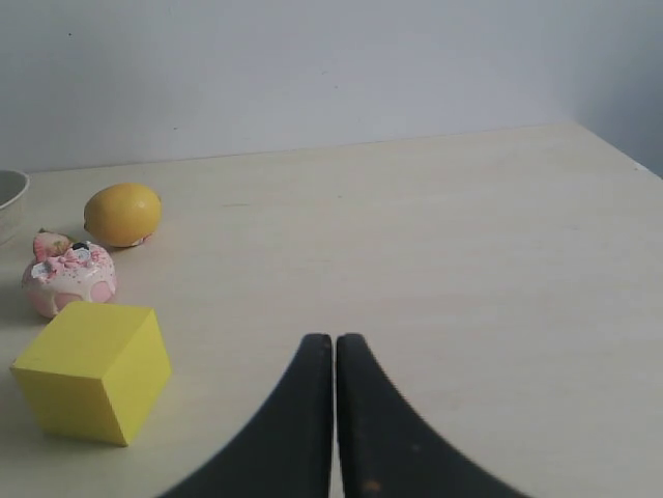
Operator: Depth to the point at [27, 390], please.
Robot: approx. 299mm
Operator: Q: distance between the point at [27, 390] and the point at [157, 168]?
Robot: approx. 396mm
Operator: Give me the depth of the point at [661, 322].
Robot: approx. 378mm
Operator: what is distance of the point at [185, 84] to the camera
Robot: approx. 624mm
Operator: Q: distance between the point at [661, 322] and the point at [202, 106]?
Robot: approx. 529mm
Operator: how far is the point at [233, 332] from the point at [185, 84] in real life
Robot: approx. 359mm
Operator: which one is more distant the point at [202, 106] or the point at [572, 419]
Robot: the point at [202, 106]
